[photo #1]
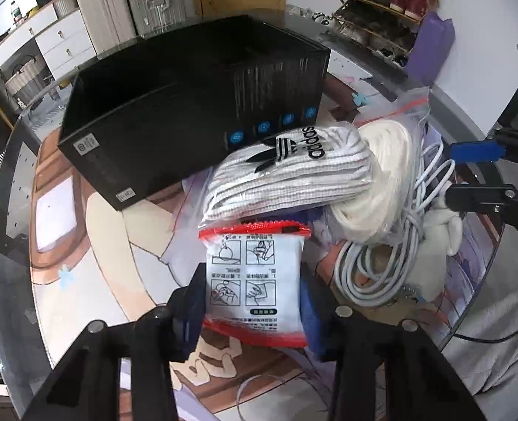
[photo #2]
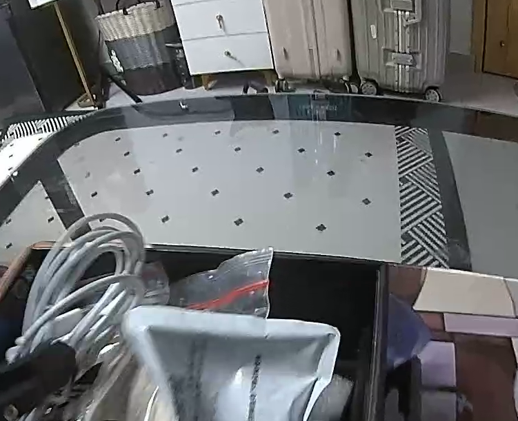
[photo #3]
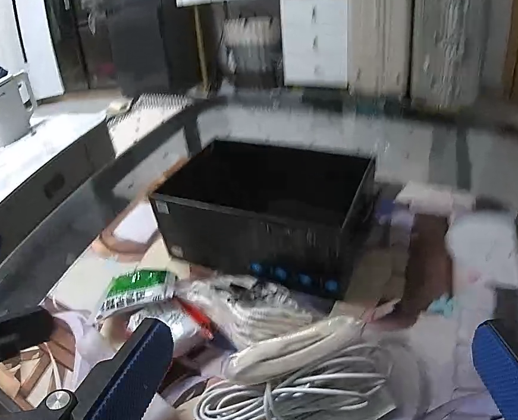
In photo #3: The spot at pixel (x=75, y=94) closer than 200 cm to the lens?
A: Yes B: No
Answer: B
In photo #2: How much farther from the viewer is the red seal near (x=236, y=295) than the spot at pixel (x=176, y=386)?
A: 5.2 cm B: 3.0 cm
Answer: B
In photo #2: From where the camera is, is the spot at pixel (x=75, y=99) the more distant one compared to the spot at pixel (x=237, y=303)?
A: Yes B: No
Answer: A
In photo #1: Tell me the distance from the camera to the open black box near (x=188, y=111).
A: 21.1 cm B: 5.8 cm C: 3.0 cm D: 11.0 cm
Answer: D
